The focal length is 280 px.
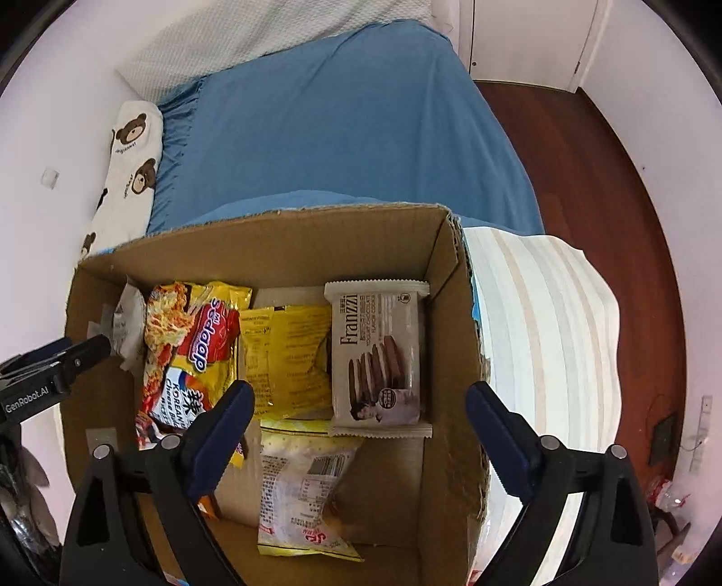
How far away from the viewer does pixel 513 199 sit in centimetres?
53.5

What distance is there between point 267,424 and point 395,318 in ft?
0.455

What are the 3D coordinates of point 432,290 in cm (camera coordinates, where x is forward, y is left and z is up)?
(18.9, -5.1, 1.2)

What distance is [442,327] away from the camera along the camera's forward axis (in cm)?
17.0

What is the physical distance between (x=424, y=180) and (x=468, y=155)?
137 millimetres

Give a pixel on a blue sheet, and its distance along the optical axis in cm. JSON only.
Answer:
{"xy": [339, 122], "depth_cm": 66.7}

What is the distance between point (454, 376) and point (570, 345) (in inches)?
6.21

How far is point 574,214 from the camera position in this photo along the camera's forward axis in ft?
3.065

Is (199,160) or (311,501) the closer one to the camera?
(311,501)

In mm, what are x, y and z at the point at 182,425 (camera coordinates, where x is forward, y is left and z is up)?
(188, 154, -102)

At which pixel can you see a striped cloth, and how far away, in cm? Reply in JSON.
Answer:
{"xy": [541, 324], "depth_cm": 21.6}

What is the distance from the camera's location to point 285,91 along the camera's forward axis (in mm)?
740

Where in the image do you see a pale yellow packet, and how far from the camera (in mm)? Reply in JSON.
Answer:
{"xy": [303, 487], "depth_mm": 162}

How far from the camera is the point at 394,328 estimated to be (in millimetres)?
191

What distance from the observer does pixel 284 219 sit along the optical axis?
0.462ft

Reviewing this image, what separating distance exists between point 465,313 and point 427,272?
0.258ft

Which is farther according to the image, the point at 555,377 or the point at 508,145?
the point at 508,145

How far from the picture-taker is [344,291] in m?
0.209

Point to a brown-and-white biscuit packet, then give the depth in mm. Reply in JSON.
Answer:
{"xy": [378, 356], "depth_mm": 189}

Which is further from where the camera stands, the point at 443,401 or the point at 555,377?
the point at 555,377

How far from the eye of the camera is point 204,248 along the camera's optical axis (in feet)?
0.548
